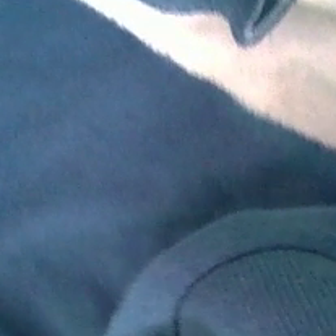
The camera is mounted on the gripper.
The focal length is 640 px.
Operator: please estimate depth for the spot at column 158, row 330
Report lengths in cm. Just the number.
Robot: 10.4
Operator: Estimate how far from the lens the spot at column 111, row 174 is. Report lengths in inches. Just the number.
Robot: 6.3
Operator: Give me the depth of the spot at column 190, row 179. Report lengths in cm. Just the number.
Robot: 15.1
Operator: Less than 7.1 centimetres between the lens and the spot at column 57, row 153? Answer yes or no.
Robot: No.
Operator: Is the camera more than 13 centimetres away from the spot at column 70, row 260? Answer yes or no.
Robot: Yes.
